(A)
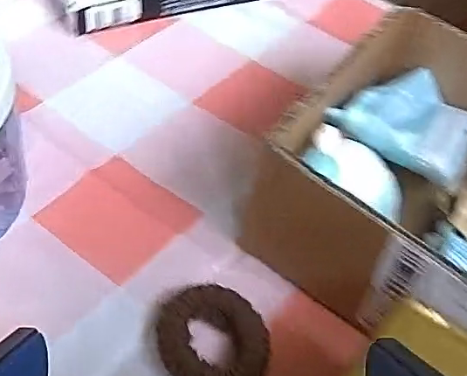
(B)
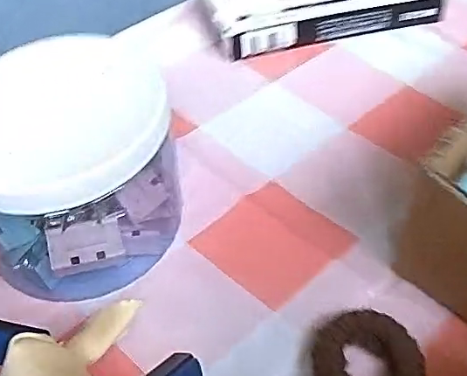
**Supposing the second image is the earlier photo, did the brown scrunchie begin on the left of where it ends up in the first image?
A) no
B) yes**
A)

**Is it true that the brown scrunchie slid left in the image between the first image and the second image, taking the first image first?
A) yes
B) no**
B)

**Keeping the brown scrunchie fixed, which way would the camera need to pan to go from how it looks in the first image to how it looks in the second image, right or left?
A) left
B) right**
A)

